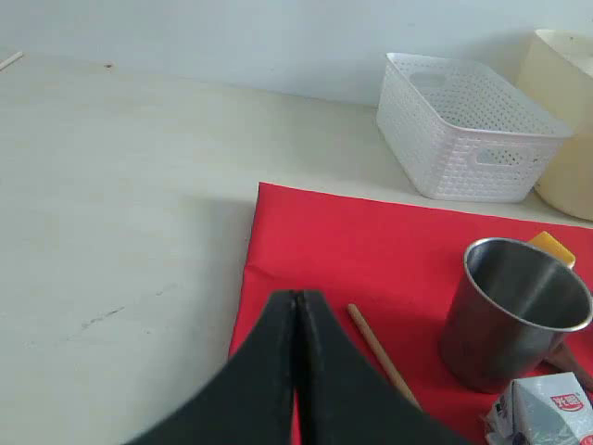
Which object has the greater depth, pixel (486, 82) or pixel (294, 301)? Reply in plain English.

Pixel (486, 82), by depth.

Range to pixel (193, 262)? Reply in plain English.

36.7 centimetres or so.

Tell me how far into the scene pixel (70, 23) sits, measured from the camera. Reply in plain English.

I'd estimate 62.2 centimetres.

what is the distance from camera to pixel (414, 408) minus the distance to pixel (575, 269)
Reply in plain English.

Depth difference is -35.0 centimetres.

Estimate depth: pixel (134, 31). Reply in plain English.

Around 62.5 centimetres.

